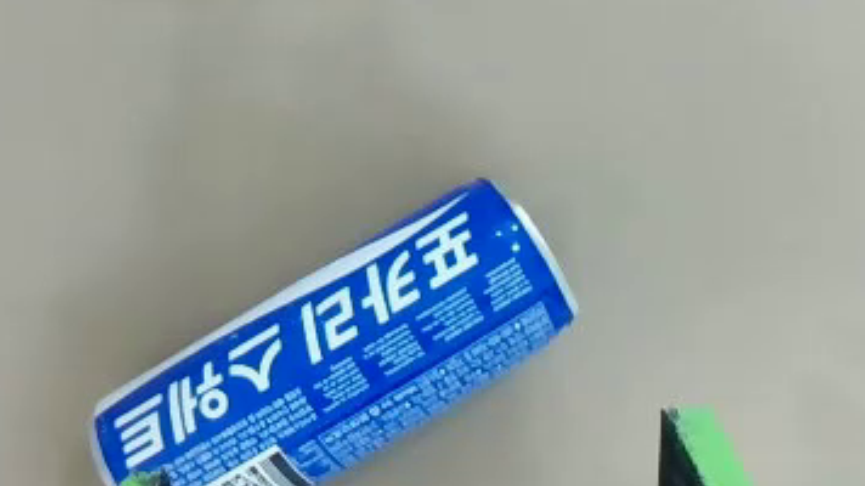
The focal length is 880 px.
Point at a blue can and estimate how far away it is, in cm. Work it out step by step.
Pixel: (419, 317)
Opposite edges: (284, 292), (376, 447)
Apparent span = sqrt((376 - 284)^2 + (447 - 292)^2) = 180 px
Actual span ≈ 4.7 cm
Depth = focal length * actual span / apparent span = 880 * 4.7 / 180 = 23.0 cm
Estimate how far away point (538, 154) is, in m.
0.272
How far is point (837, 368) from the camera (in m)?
0.297
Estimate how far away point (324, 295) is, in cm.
22.7
